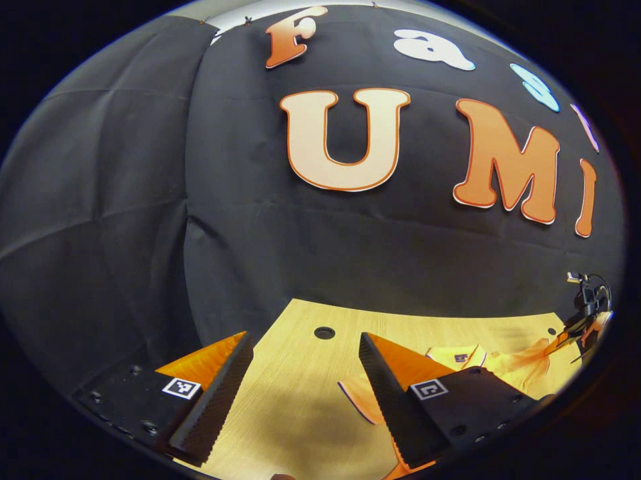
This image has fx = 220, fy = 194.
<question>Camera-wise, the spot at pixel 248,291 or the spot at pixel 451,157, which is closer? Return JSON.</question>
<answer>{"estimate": "spot at pixel 451,157"}</answer>
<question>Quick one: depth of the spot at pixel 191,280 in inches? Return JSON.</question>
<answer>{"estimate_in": 23.4}</answer>
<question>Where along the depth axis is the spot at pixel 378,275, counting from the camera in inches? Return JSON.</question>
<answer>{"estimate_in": 23.6}</answer>
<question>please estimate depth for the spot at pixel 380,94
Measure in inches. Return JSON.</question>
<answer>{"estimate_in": 15.8}</answer>
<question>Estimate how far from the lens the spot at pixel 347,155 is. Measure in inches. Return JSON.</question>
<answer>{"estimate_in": 19.8}</answer>
